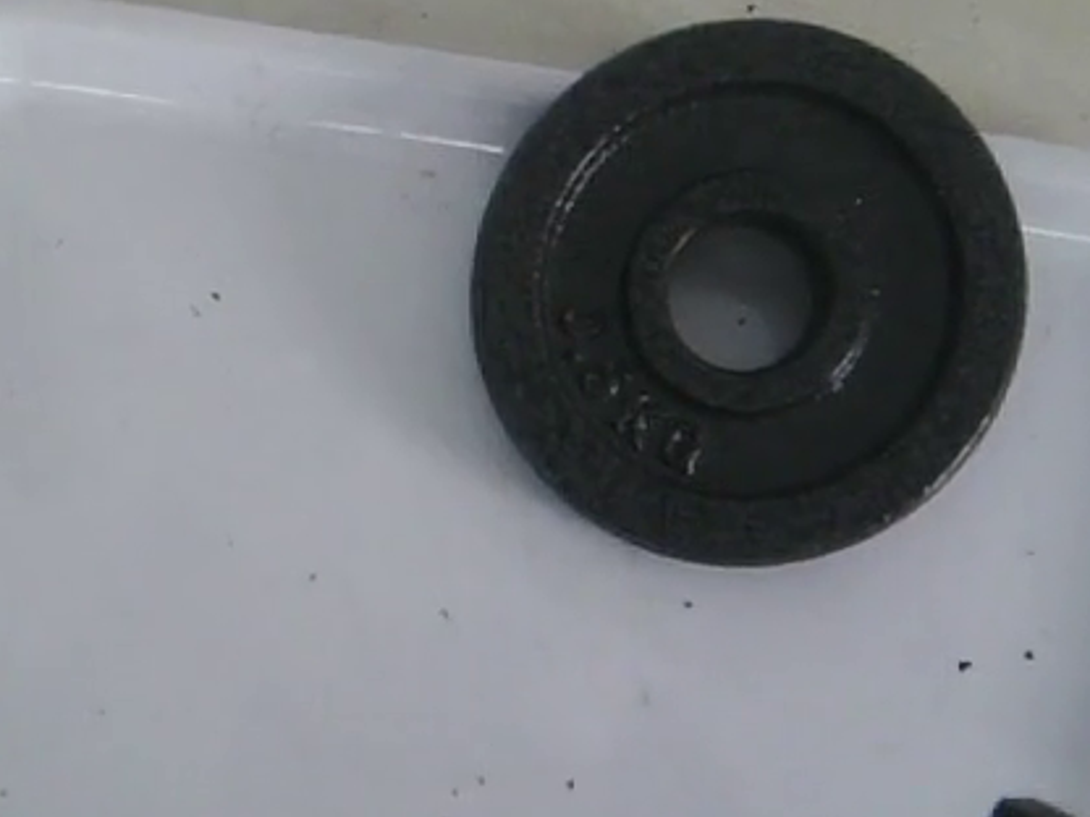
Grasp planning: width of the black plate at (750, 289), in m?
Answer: 0.089m
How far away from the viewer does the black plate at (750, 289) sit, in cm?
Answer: 22.0cm
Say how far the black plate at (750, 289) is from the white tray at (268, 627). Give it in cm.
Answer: 10.2cm
